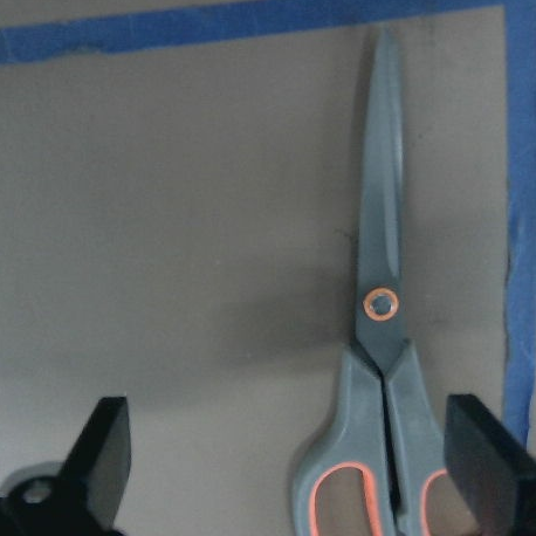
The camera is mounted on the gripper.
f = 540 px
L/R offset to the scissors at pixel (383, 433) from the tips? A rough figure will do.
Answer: Around 3 cm right.
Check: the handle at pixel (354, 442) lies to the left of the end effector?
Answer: no
